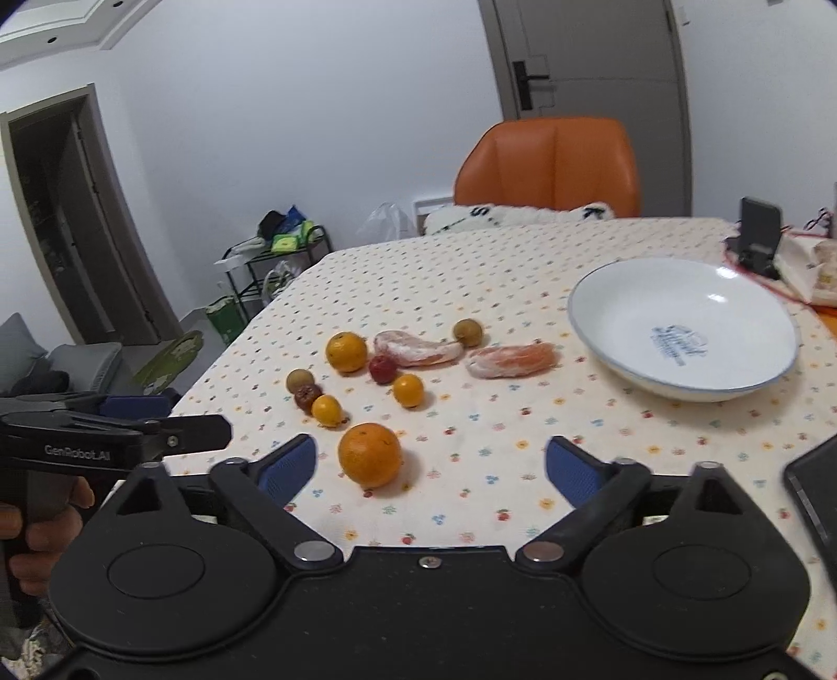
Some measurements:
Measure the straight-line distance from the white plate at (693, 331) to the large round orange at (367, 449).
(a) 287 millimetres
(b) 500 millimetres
(a) 287 millimetres
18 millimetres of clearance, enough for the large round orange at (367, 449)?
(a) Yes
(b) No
(b) No
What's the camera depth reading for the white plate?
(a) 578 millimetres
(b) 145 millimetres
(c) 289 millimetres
(c) 289 millimetres
